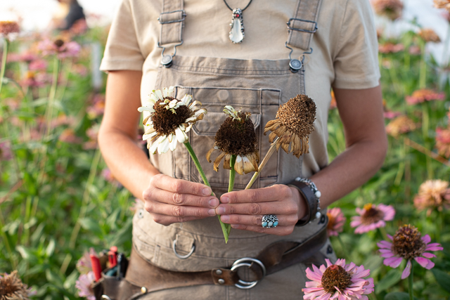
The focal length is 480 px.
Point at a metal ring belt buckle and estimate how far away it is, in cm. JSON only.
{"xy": [248, 265], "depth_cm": 67.3}
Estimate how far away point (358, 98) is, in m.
0.72
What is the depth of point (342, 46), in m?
0.69
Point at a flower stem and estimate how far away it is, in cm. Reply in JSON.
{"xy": [206, 183], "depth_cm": 56.5}
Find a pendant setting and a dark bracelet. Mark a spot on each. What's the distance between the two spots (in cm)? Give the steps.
Pendant setting: pixel (237, 27), depth ≈ 68.5 cm
Dark bracelet: pixel (309, 200), depth ≈ 64.7 cm
Offset in the image plane ≈ 26.0 cm
Depth offset = 68.5 - 64.7 = 3.8 cm
Straight-line distance = √(offset in the image plane² + depth offset²) = √(26.0² + 3.8²) = 26.3 cm
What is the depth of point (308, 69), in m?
0.68
